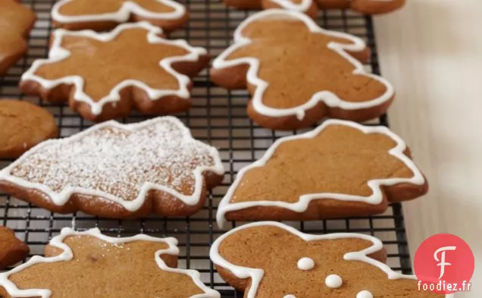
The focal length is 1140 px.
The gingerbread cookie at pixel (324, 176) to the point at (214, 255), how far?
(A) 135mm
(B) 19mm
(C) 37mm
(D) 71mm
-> (D) 71mm
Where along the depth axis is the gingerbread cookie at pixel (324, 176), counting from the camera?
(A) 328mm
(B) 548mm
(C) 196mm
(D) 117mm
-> (B) 548mm
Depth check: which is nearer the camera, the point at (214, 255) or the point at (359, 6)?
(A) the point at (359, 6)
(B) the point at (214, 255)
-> (B) the point at (214, 255)
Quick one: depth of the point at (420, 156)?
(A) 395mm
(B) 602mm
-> (B) 602mm
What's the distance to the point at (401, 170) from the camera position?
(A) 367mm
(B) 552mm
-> (B) 552mm
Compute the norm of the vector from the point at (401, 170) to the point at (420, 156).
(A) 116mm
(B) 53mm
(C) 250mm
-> (B) 53mm
